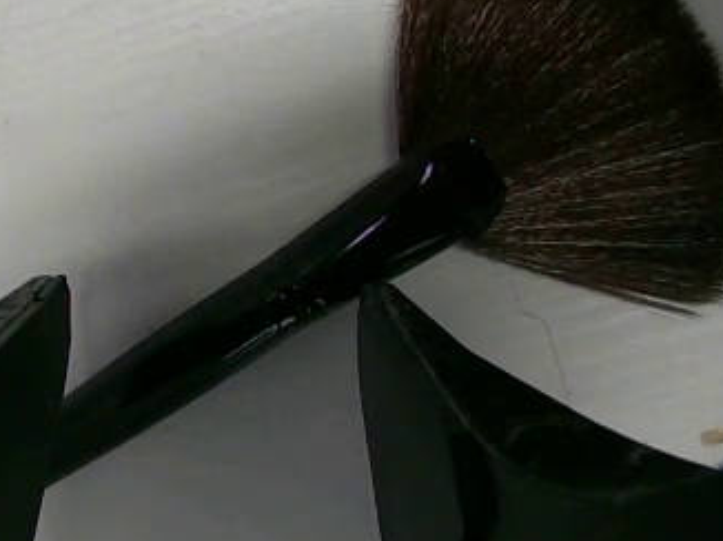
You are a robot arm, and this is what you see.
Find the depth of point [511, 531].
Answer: 68 mm
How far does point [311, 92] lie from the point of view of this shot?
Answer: 150 mm
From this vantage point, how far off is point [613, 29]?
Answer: 142 mm
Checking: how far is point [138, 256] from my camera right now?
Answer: 160 mm
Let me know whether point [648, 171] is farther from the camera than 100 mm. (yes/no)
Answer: yes
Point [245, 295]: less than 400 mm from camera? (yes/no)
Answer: yes
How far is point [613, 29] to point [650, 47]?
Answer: 7 mm
